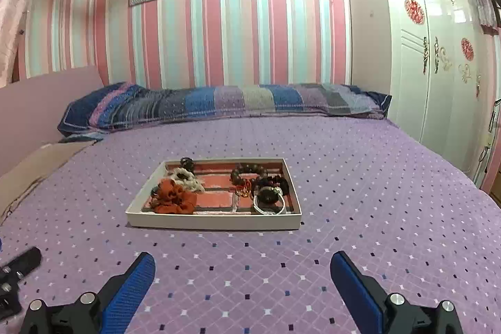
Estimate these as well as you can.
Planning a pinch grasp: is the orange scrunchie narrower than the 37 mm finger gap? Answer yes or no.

No.

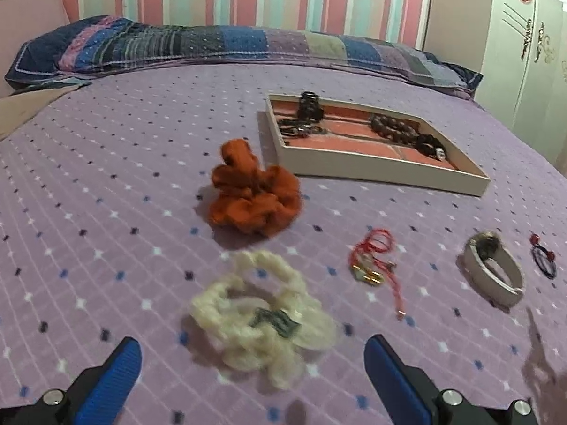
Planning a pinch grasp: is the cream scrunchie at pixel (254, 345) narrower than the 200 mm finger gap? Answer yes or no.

Yes.

